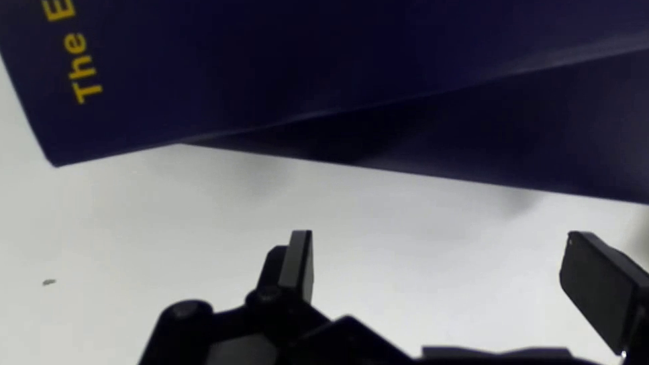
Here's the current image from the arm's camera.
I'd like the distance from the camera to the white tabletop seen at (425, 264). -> 7.4in
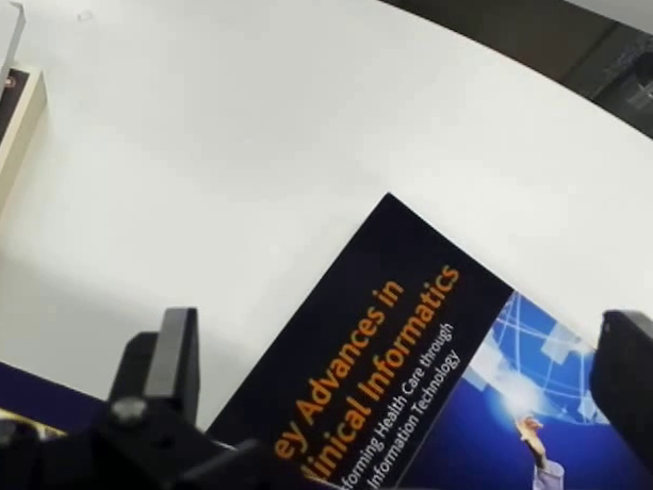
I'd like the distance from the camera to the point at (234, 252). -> 13.0in
